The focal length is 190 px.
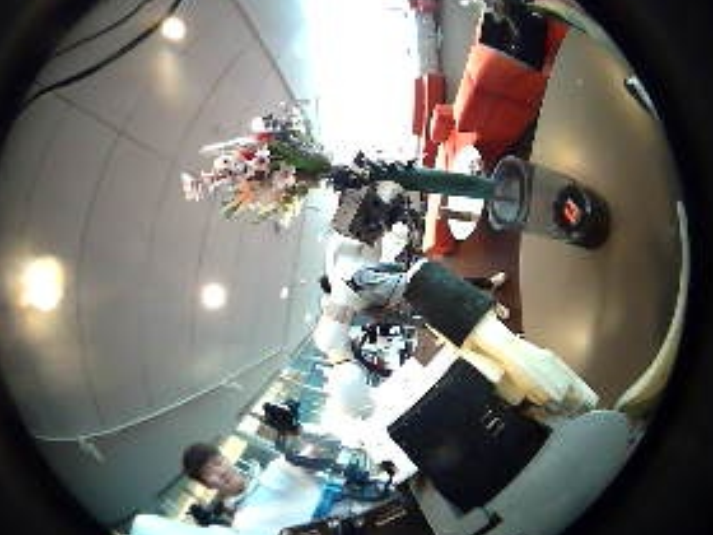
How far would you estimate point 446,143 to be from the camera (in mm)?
2114

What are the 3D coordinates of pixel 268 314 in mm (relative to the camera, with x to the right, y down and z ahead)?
(-1309, 726, 2672)

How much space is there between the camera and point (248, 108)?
160.8 cm

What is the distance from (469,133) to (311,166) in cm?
195.5

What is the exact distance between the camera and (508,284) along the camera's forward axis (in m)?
1.52

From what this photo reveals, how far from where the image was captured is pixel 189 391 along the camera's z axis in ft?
4.00

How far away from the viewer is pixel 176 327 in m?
1.17

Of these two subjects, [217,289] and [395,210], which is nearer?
[395,210]

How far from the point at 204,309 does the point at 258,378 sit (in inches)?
61.72

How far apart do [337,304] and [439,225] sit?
264.7 cm

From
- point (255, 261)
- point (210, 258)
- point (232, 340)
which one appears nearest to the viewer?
point (210, 258)

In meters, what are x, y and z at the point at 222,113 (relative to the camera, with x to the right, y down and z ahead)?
(-1.314, -1.565, 1.283)

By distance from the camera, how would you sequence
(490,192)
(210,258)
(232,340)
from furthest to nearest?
(232,340), (210,258), (490,192)

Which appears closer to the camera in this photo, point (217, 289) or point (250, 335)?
point (217, 289)

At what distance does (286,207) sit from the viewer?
349 mm

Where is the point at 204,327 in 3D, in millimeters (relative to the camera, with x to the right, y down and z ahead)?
(-1464, 613, 1494)

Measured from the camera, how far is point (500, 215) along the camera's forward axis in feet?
0.95

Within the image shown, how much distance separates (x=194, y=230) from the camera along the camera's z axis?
4.299 feet

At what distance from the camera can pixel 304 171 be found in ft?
1.00

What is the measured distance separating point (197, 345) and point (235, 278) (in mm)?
839

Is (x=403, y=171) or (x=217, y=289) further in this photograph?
(x=217, y=289)

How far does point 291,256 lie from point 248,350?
1715 mm

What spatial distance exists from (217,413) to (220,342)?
937 mm
